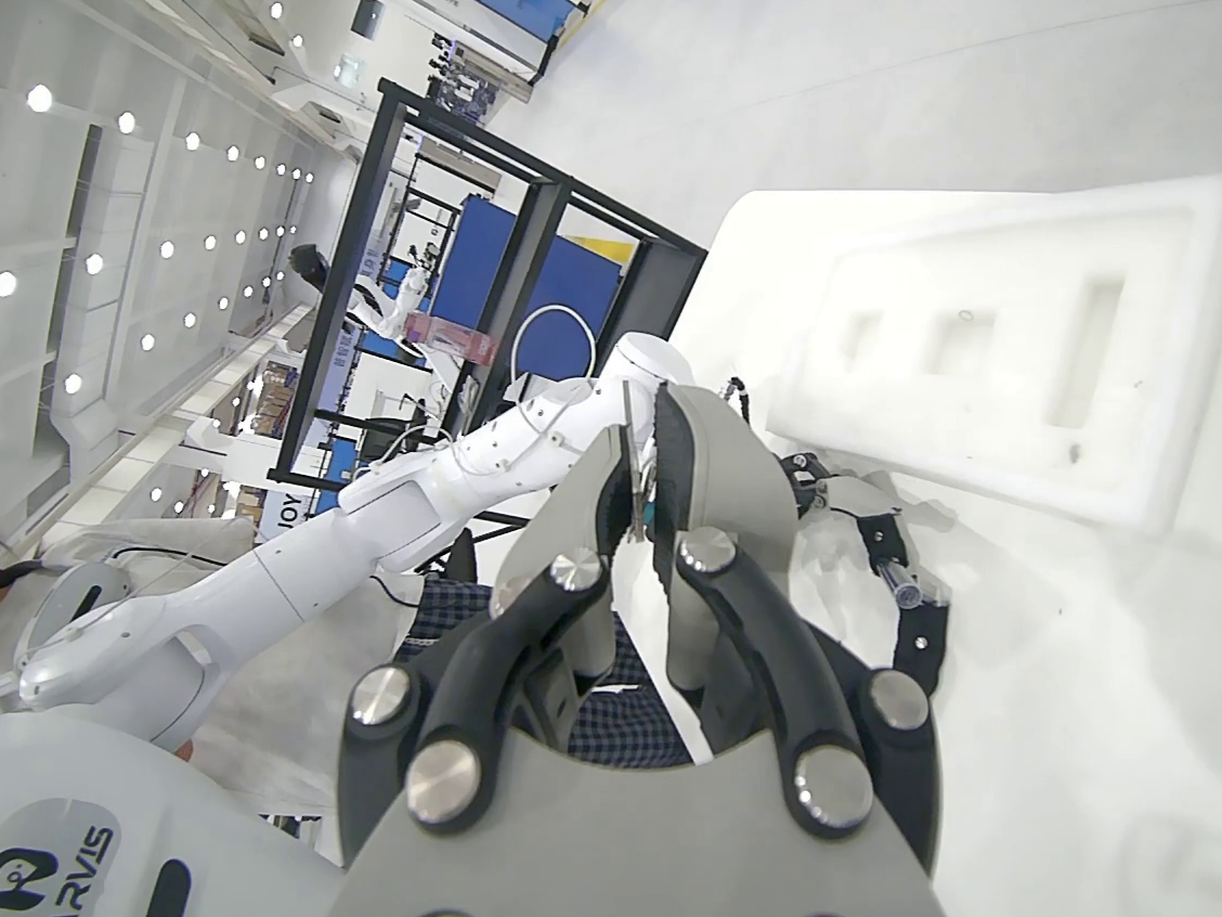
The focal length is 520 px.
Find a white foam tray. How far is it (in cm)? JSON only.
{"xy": [1179, 363], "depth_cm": 26.1}
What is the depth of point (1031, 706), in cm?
30.3
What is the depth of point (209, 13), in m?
4.261
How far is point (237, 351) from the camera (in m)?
5.541
